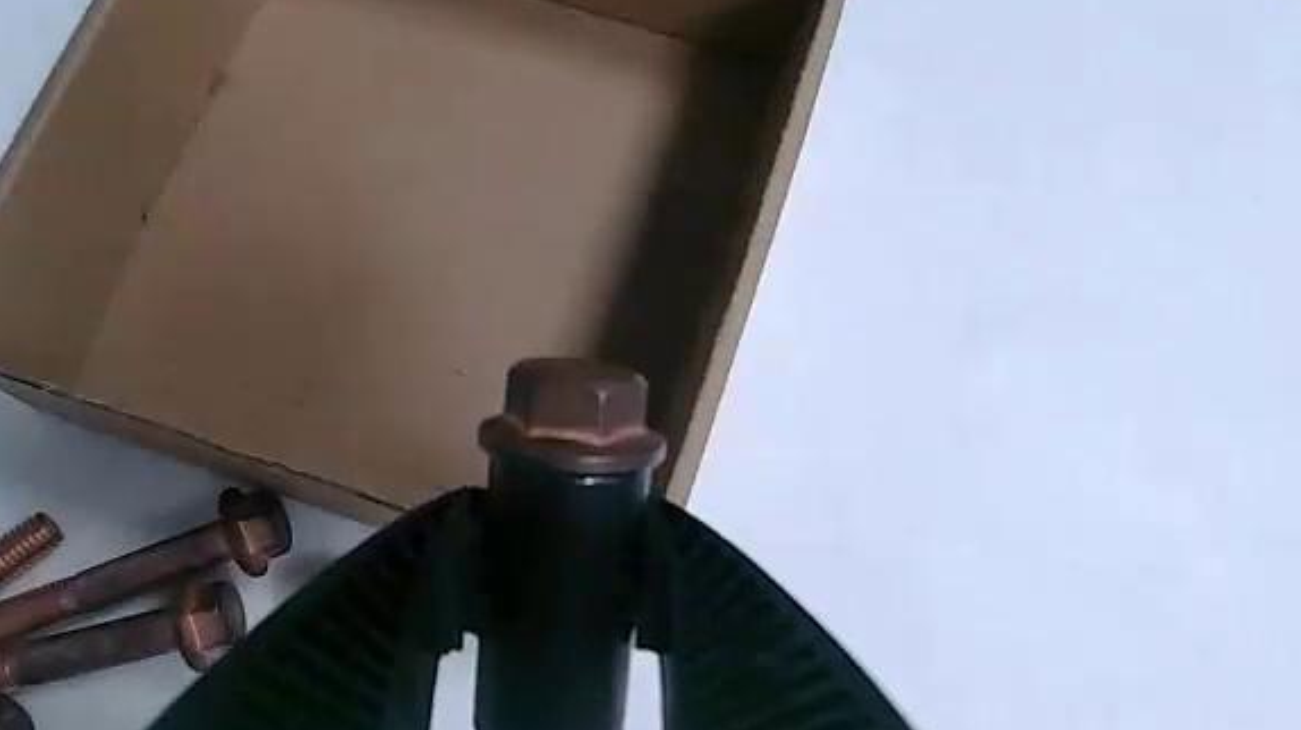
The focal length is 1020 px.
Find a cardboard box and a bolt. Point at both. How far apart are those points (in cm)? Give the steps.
Cardboard box: at (406, 114), depth ~ 27.5 cm
Bolt: at (250, 533), depth ~ 22.1 cm
Offset across the image ~ 10.7 cm
Depth offset = 27.5 - 22.1 = 5.4 cm
Straight-line distance = sqrt(offset across the image**2 + depth offset**2) = sqrt(10.7**2 + 5.4**2) = 12.0 cm
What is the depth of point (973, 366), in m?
0.26
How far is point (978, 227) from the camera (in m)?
0.27
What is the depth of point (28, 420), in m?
0.25
